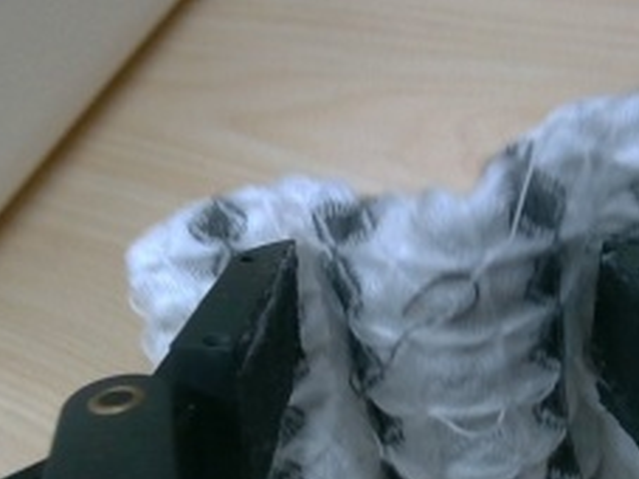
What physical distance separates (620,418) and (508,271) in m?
0.026

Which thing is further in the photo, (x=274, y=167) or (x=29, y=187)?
(x=29, y=187)

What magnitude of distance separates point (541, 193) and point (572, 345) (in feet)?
0.077

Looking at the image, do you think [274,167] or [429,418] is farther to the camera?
[274,167]

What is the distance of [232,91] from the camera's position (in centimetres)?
21.4

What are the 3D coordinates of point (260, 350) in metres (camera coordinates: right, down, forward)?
(-0.007, 0.014, 0.077)

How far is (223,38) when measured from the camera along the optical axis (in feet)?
0.761

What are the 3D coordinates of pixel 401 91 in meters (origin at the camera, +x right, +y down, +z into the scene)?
(0.027, -0.047, 0.195)

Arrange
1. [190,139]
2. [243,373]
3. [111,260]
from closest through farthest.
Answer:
[243,373]
[111,260]
[190,139]

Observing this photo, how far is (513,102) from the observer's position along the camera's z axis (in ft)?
0.593

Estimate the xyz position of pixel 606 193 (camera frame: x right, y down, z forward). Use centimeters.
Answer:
(4.3, -0.7, 8.6)

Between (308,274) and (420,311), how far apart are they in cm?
2.0

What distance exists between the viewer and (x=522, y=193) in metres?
0.081

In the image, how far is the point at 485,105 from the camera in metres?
0.183

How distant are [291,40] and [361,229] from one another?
0.150 metres

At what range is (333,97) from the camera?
200 mm

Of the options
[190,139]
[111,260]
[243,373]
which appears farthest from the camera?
[190,139]

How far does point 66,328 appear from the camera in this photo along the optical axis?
0.575 ft

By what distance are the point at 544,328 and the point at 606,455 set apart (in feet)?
0.083

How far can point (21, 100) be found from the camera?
0.200 m

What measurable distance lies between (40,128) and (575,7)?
0.591ft

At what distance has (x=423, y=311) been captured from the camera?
0.082 meters

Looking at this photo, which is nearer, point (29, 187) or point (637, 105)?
point (637, 105)
